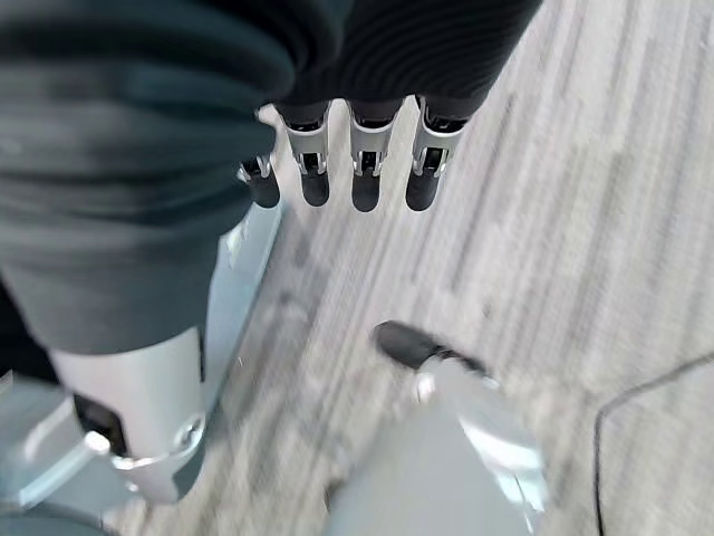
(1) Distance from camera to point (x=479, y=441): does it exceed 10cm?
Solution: yes
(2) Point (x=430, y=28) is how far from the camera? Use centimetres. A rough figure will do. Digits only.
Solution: 7
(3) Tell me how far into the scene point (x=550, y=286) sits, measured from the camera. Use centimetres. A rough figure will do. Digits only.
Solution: 56
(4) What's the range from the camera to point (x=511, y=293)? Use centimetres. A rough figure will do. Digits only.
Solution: 57
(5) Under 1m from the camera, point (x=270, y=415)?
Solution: yes
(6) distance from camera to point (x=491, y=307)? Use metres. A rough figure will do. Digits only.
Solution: 0.57
